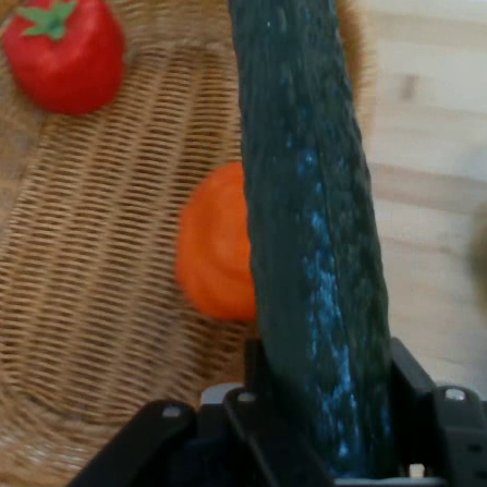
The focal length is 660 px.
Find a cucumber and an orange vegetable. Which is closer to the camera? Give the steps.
Cucumber: pixel (311, 240), depth ≈ 14.9 cm
Orange vegetable: pixel (218, 256), depth ≈ 31.7 cm
Compare the depths: 14.9 < 31.7
Answer: cucumber
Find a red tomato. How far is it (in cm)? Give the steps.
Location: (63, 52)
Edges: (7, 57), (123, 57)
Span in the image = 123 - 7 = 116 px
True span ≈ 7.5 cm
Distance = focal length * true span / span in the image = 660 * 7.5 / 116 = 42.7 cm
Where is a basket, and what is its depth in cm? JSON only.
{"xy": [16, 316], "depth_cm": 39.9}
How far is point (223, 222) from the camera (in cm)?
31.9
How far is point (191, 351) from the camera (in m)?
0.369
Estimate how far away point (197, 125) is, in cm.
43.3
